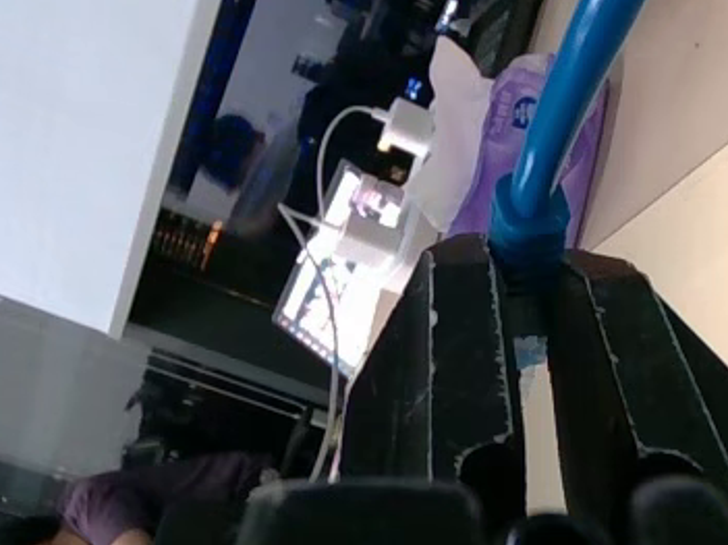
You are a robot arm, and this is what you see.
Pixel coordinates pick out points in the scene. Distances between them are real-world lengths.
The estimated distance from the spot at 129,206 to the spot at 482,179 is 84 cm.
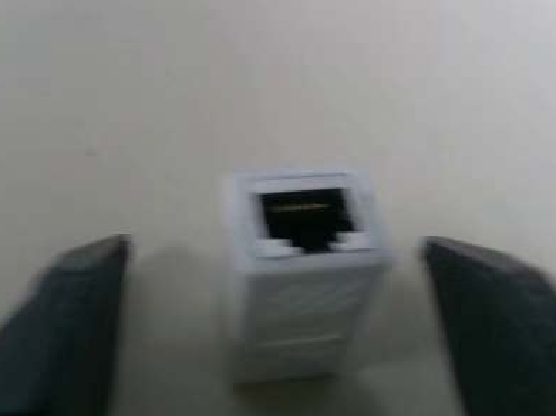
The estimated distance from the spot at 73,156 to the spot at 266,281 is 6 cm.
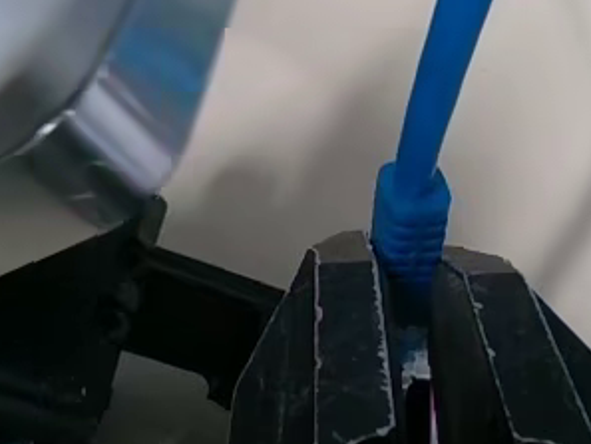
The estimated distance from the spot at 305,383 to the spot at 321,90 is 12 cm.
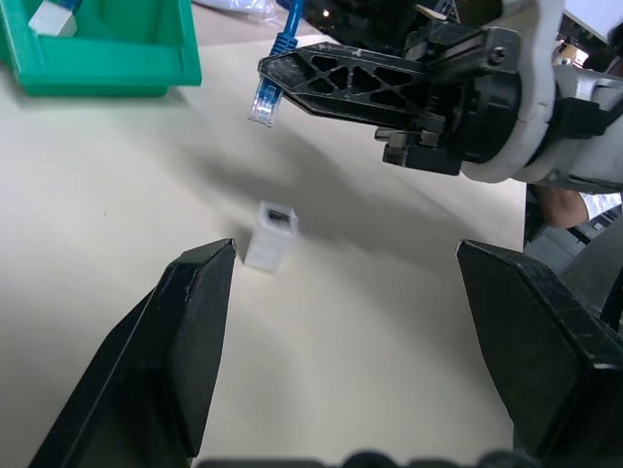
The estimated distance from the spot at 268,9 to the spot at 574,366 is 53 cm.
